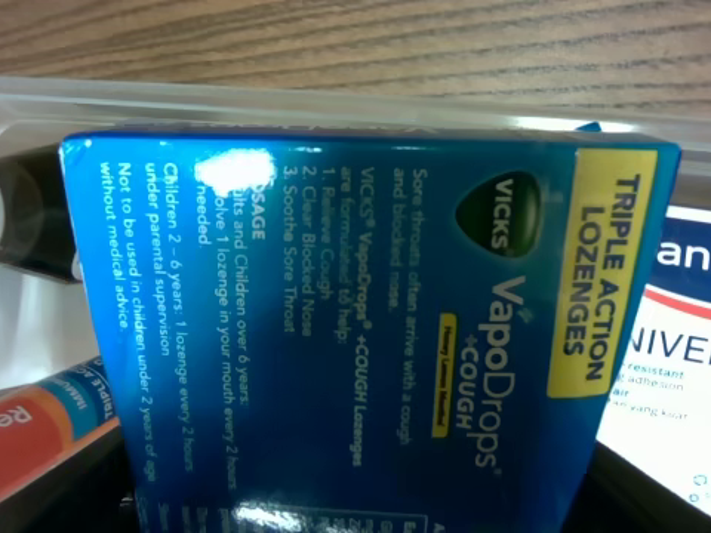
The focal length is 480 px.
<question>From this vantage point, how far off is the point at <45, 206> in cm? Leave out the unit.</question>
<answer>14.1</answer>
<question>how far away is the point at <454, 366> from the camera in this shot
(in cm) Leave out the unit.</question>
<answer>6.7</answer>
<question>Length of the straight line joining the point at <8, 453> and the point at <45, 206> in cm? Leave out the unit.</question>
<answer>7.4</answer>
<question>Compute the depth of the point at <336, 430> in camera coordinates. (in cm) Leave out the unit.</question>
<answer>7.1</answer>
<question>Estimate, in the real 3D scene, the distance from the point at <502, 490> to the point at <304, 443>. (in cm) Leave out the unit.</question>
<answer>3.1</answer>
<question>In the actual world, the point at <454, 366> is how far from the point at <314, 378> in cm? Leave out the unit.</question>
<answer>2.0</answer>
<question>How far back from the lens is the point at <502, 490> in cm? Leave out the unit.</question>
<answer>7.3</answer>
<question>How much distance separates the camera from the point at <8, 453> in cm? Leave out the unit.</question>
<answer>13.8</answer>
